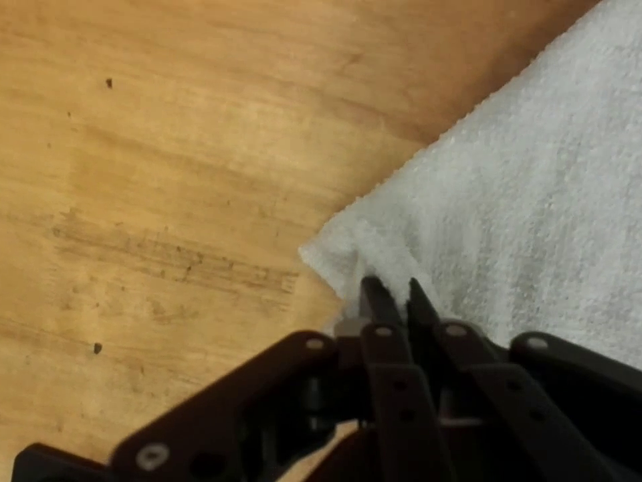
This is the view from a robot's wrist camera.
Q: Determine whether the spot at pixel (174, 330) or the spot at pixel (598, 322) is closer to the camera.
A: The spot at pixel (598, 322)
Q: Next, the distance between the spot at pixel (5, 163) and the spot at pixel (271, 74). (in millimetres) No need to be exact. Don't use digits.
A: One hundred fifty-three millimetres
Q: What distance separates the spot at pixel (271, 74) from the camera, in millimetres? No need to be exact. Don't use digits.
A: Two hundred forty millimetres
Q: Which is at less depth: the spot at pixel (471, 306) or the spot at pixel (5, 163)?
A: The spot at pixel (471, 306)
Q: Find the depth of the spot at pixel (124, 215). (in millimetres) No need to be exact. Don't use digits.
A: Two hundred fifty-seven millimetres
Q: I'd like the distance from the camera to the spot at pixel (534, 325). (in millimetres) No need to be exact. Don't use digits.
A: Two hundred twenty-three millimetres
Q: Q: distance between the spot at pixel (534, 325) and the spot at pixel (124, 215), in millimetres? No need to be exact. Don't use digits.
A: Two hundred nine millimetres
